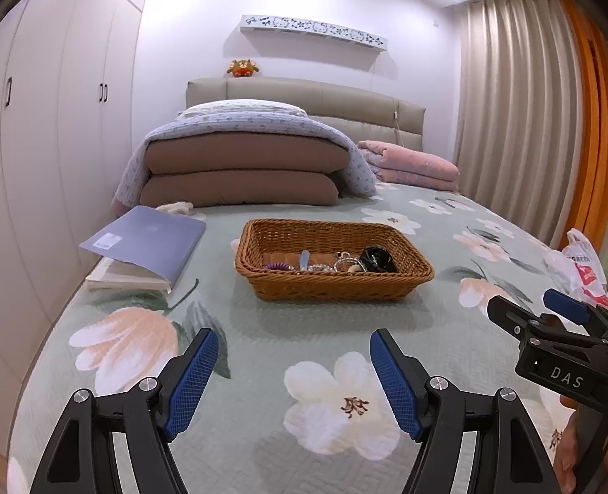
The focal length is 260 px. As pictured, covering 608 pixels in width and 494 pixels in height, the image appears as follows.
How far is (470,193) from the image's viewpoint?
1.958 metres

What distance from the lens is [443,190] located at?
4.889 ft

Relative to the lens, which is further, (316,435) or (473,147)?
(473,147)

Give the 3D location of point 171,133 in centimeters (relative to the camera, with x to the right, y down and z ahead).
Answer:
(-36.8, -32.9, 60.1)

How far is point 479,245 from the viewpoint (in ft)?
2.177

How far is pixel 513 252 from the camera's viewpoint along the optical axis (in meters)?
0.651

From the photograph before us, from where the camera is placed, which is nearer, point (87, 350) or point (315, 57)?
point (87, 350)

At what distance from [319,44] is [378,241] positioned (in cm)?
198.1

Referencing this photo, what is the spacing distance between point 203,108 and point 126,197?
0.752m

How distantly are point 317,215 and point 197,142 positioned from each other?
40.6 centimetres

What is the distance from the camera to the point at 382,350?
0.336 feet

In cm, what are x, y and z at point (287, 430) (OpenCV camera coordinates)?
(-1.3, 16.4, 18.7)

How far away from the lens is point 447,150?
2.206 meters

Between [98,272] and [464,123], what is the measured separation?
107.56 inches

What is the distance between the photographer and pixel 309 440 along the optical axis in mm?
179

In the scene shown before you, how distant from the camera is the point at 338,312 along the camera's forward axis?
1.135ft

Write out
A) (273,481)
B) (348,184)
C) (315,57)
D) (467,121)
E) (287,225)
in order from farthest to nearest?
(467,121) > (315,57) > (348,184) > (287,225) > (273,481)

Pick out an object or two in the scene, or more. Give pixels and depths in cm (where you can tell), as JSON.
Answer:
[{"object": "purple coil band", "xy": [275, 267]}, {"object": "brown wicker basket", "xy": [334, 288], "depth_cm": 34.6}, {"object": "pink blanket", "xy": [409, 165], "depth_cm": 137.8}, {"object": "book", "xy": [147, 239], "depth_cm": 40.5}]
